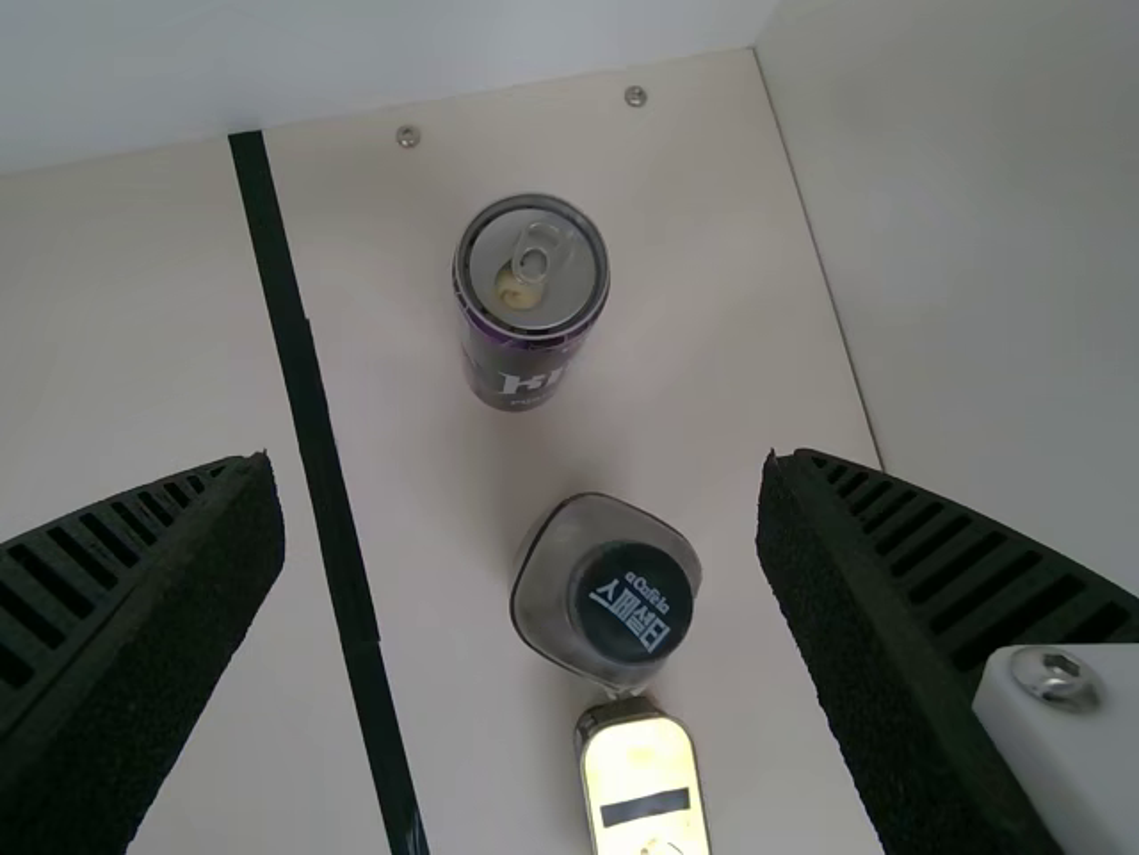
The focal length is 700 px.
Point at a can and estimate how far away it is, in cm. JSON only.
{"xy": [531, 259], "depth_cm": 24.8}
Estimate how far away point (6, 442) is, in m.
0.356
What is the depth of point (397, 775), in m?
0.358
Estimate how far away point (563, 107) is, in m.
0.419
